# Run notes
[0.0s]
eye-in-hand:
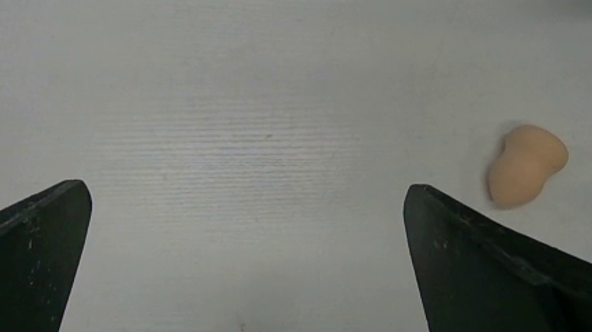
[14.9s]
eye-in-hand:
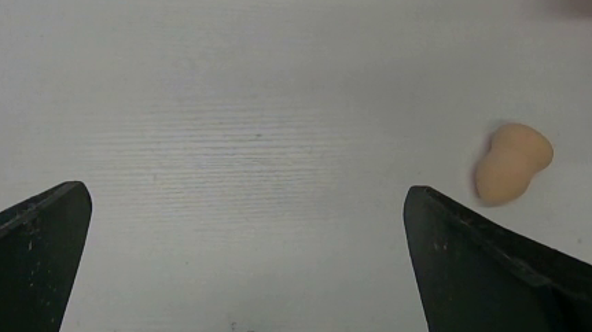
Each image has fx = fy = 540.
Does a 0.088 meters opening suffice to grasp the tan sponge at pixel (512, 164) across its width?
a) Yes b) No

a

